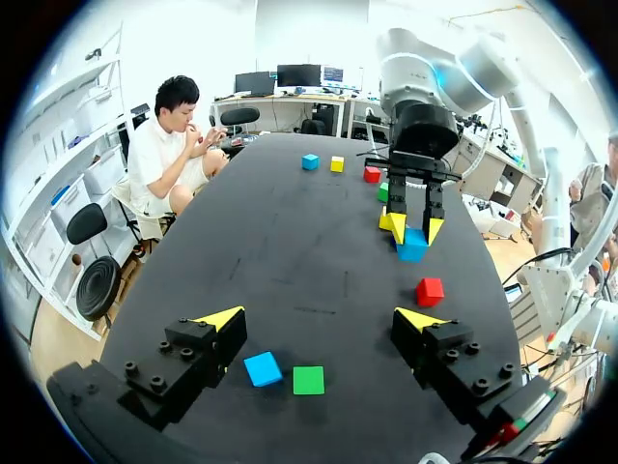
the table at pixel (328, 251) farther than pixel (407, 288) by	4.3 centimeters.
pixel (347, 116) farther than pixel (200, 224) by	201.5 centimeters.
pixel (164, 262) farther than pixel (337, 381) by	9.1 centimeters.
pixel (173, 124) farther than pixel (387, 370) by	47.6 centimeters.
